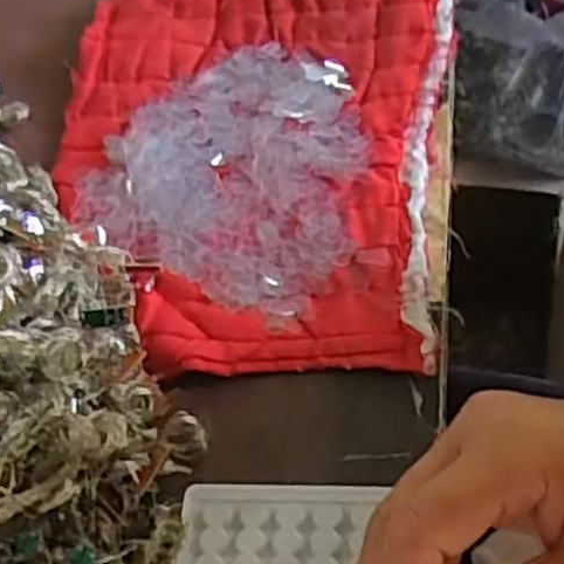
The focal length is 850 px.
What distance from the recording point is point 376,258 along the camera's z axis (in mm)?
447

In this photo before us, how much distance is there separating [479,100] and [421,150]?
42.99 inches

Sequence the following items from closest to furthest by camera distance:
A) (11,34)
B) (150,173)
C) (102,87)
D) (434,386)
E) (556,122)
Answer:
(434,386)
(150,173)
(102,87)
(11,34)
(556,122)

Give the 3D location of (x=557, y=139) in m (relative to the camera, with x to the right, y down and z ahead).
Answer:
(0.436, -0.224, 1.338)

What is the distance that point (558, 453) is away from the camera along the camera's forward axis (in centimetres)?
23.3

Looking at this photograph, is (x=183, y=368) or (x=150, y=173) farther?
(x=150, y=173)

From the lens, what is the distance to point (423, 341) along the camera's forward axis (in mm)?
407

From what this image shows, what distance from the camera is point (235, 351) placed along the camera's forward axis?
0.423 m

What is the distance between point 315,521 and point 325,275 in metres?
0.142

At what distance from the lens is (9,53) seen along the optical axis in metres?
0.613

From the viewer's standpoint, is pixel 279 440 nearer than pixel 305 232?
Yes

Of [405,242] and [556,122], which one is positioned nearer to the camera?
[405,242]

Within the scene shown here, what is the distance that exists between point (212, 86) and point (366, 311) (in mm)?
191

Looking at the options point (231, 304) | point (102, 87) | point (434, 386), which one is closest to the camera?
point (434, 386)

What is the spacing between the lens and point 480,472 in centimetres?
23.2

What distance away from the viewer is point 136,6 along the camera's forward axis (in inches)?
23.43

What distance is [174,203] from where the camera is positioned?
48.5 centimetres

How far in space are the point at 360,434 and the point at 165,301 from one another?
12.7 cm

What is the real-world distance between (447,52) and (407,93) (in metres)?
0.045

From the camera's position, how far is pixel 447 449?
247mm

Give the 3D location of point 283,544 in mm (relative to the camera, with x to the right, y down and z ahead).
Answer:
(0, 110, 346)

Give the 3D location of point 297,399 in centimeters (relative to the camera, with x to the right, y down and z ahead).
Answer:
(0.8, 5.8, 41.3)

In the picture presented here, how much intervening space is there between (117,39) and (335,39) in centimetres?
13.5
